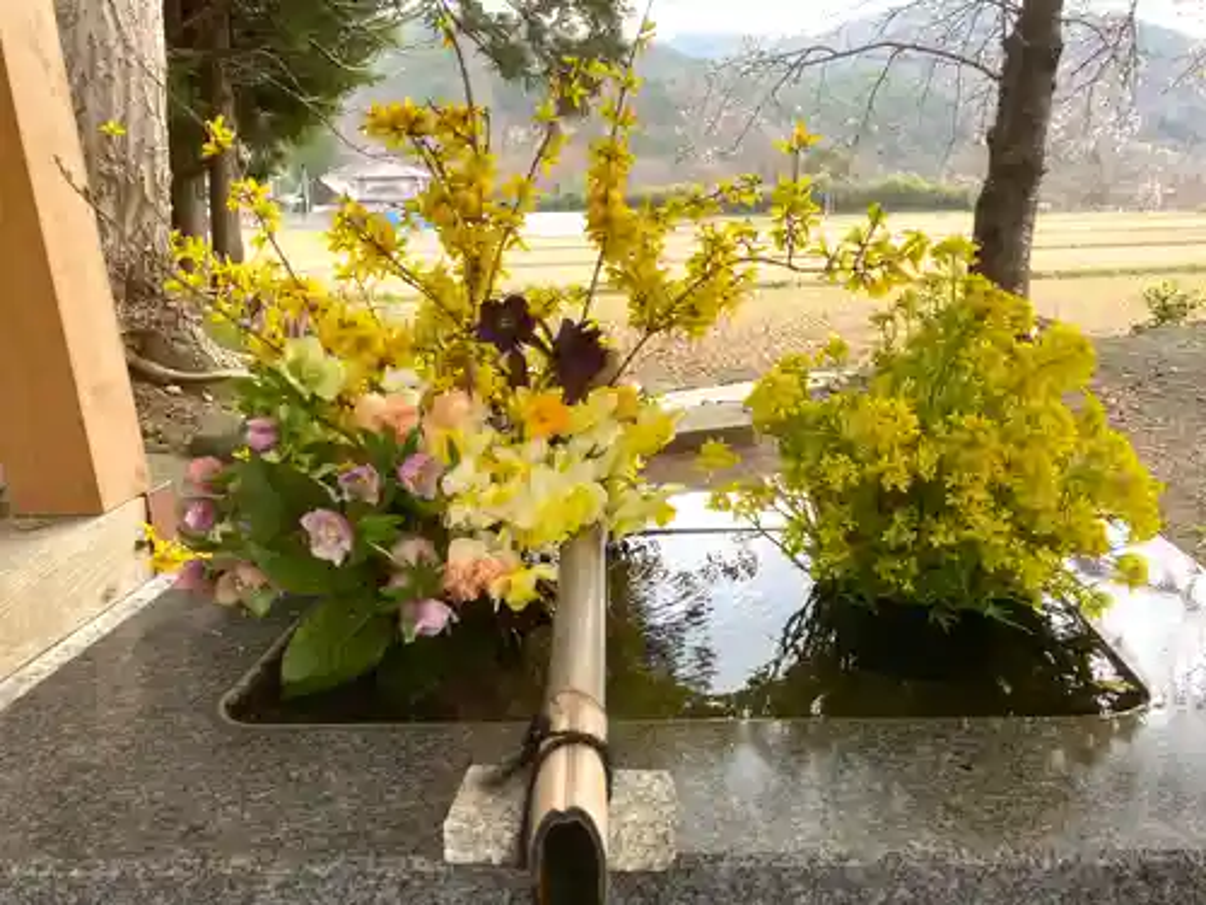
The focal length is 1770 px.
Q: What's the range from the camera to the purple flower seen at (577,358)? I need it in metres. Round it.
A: Approx. 1.6 meters
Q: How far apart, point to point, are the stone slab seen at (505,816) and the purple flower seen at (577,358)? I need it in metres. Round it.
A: Approx. 0.5 meters
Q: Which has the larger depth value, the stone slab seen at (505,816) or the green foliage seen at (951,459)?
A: The green foliage
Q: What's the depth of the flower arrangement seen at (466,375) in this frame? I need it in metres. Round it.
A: Approx. 1.7 meters
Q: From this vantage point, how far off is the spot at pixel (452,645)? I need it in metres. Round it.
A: Approx. 1.7 meters
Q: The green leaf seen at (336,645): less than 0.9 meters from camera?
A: No
